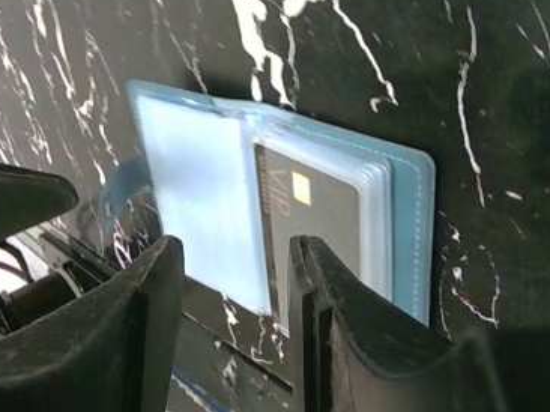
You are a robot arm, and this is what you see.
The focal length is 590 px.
Question: Report the point-to-point distance between the point at column 139, row 116 and the point at column 191, row 334. I need it in m.
Answer: approximately 0.173 m

Question: Report the point-to-point distance between the point at column 343, row 158 and the point at column 265, row 83. I need it in m.
Answer: approximately 0.052 m

Question: Report the point-to-point distance between the point at column 202, row 8 and the point at column 266, row 99. I need it in m.
Answer: approximately 0.047 m

Question: I'd like the distance from the camera to the point at column 139, row 116. I need it in m.
Answer: approximately 0.265 m

Question: Which is closer to the camera if you compare the point at column 191, row 334 and the point at column 414, row 155?
Answer: the point at column 414, row 155

Question: does the camera sit more than 0.5 m from the point at column 266, row 99
Answer: no

